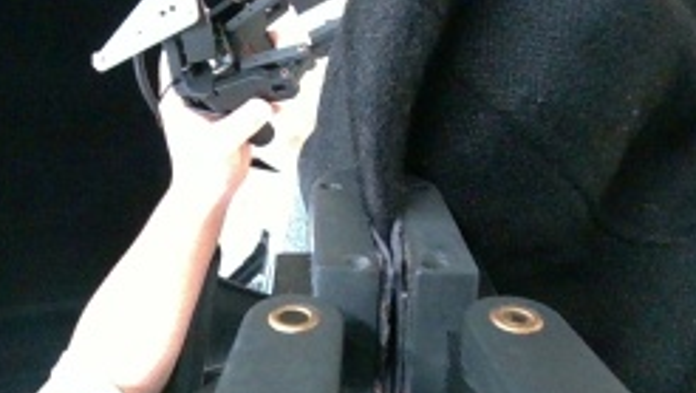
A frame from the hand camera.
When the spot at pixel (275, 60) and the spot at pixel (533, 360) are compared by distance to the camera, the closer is the spot at pixel (533, 360).
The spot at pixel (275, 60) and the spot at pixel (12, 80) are 928 millimetres apart.
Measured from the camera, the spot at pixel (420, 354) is 81 millimetres away.
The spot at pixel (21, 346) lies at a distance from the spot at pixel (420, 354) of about 1519 millimetres.
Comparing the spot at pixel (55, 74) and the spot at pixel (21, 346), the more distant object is the spot at pixel (21, 346).
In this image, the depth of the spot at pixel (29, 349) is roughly 1377 millimetres.
